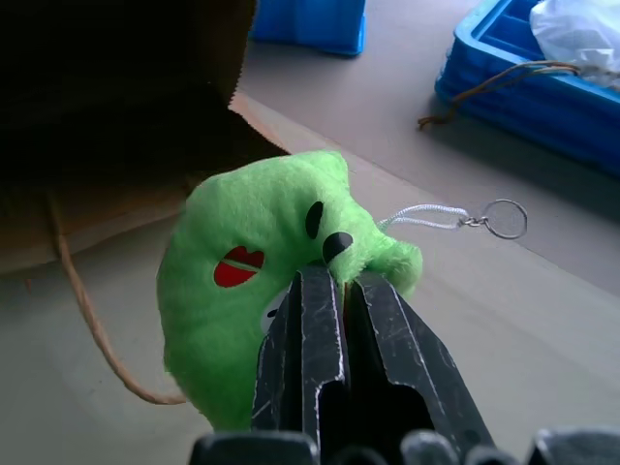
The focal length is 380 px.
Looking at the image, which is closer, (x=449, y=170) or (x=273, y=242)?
(x=273, y=242)

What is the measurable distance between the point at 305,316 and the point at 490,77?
29.0 centimetres

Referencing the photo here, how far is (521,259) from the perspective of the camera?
0.23 meters

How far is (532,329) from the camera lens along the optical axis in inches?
7.95

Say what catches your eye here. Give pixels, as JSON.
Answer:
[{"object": "metal ring", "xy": [504, 219]}]

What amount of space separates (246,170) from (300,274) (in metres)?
0.05

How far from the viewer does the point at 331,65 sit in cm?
34.3

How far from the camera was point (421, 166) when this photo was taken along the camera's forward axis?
273 mm

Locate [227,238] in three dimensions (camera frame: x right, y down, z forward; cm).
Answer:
(-2.3, 0.2, 11.2)

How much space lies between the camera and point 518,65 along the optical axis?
0.27 m

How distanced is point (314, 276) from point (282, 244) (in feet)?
0.09

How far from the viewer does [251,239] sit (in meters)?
0.11

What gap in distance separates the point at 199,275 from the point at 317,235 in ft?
0.12

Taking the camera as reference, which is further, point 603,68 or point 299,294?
point 603,68

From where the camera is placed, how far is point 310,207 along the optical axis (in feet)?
0.36

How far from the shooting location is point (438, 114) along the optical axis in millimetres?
313

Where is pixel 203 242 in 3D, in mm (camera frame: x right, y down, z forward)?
(-30, 3, 113)
